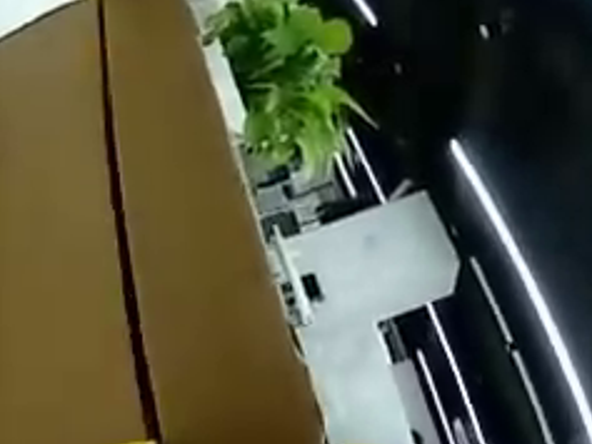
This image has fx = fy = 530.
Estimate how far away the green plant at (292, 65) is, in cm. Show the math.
Physical size ≈ 19.4 cm
Edges: (238, 83), (350, 47)
Size in pixels = √((350 - 238)² + (83 - 47)²) = 118 px
Distance from the camera = focal length × physical size / size in pixels = 530 × 19.4 / 118 = 87.1 cm
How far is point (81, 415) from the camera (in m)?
0.138
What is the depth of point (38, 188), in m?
0.191
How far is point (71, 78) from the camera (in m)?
0.219
